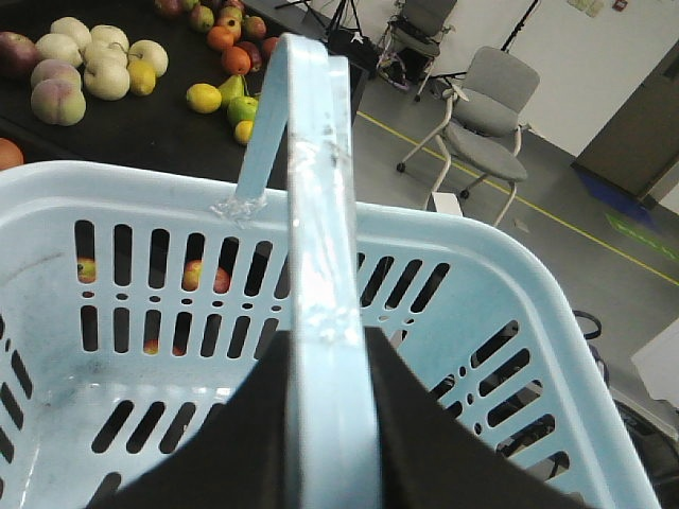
Please report the distance between the lens and point (318,164). Report lengths in mm. -> roughly 110 millimeters
camera to point (606,396) distance pls
Report lengths in mm. -> roughly 231 millimeters
Relative to the camera, is point (302,113) nearer than point (488,92)? Return a boolean. -> true
